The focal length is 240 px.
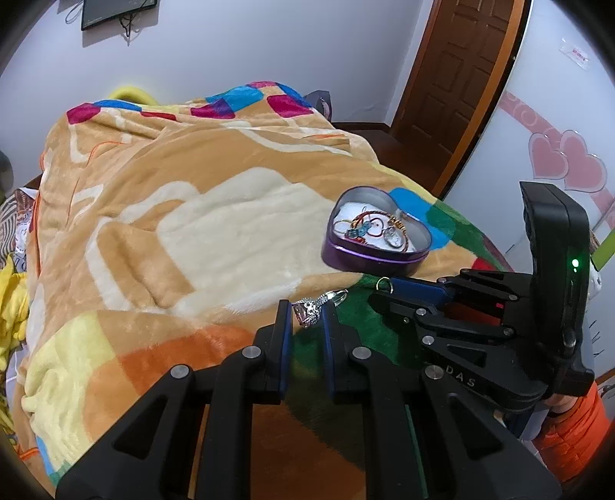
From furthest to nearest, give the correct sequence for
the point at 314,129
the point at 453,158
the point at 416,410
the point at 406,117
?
the point at 406,117 → the point at 453,158 → the point at 314,129 → the point at 416,410

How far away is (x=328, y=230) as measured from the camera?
195 mm

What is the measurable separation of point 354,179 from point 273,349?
0.255 m

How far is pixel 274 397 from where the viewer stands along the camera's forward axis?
67mm

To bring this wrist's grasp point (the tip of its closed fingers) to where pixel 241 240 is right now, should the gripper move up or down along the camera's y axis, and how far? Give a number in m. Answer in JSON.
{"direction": "up", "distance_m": 0.041}

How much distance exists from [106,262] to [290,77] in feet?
4.968

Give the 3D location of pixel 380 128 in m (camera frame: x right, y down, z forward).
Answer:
(0.696, -1.138, 1.977)

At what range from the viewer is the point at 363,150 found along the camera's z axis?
513 mm

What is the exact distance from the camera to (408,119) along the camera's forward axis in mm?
1722

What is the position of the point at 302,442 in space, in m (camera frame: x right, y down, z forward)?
(-0.003, 0.105, 0.096)

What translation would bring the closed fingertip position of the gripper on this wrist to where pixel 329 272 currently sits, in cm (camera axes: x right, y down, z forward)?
(1.8, -1.5, 5.5)

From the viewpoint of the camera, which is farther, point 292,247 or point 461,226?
point 461,226

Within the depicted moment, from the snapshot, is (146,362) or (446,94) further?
(446,94)

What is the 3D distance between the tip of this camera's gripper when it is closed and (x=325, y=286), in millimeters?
50

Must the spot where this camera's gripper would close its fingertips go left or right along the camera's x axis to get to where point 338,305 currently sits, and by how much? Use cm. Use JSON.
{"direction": "right", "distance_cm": 2.4}

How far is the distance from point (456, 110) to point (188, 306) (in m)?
1.979

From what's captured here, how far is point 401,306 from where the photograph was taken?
155 millimetres

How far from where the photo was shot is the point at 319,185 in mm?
276

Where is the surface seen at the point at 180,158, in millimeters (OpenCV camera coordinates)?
(-151, -106, 237)

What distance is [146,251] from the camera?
174 mm

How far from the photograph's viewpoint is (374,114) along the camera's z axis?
1826 mm

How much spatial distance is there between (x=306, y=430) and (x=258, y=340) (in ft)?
0.222

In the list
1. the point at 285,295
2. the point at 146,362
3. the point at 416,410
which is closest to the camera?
the point at 416,410

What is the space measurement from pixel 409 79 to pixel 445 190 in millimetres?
1206

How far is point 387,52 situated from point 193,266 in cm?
205.0

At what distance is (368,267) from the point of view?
19.0 cm

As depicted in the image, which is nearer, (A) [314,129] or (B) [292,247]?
(B) [292,247]
